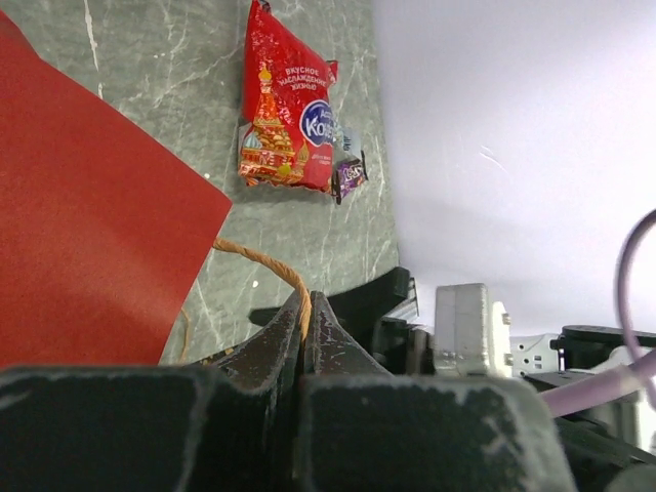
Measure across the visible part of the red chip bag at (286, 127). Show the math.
True size ≈ 19.0 cm
Edges: (283, 184), (293, 34)
Size in pixels = sqrt((293 - 283)^2 + (184 - 34)^2) = 150 px
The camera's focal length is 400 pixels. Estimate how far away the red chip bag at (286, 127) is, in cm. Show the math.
Distance = focal length * true size / size in pixels = 400 * 19.0 / 150 = 50.7 cm
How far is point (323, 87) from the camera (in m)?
0.54
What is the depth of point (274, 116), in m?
0.51
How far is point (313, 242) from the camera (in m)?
0.67
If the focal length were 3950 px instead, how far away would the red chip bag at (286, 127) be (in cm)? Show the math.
Distance = focal length * true size / size in pixels = 3950 * 19.0 / 150 = 500.3 cm
